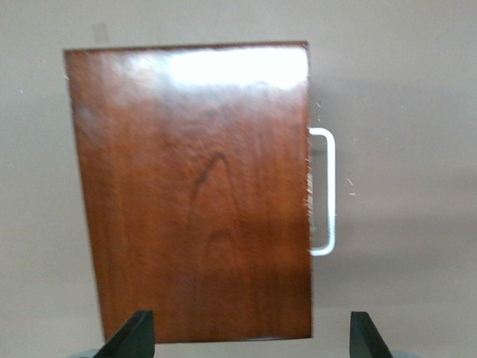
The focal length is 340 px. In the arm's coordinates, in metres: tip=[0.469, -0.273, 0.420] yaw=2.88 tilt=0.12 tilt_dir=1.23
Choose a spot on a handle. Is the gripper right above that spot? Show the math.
Handle: at (331, 192)
Where the gripper would land: (266, 208)
Error right in the picture ≈ 0.106 m
Error up in the picture ≈ -0.028 m (measured parallel to the ground, though from here the point appears above the landing spot)
Picture right, in the arm's axes = (cos(yaw), sin(yaw)) = (cos(2.88), sin(2.88)) = (-0.966, 0.259)
Picture up, in the arm's axes = (-sin(yaw), cos(yaw)) = (-0.259, -0.966)
Move = error right * picture right + error up * picture up = 0.106 * (-0.966, 0.259) + (-0.028) * (-0.259, -0.966) = (-0.095, 0.055) m
Target = tip + move = (0.469, -0.273) + (-0.095, 0.055) = (0.374, -0.218) m
Length of the move = sqrt((-0.095)^2 + 0.055^2) = 0.110 m
Lined up (within 0.02 m)? 0.110 >= 0.02, so no
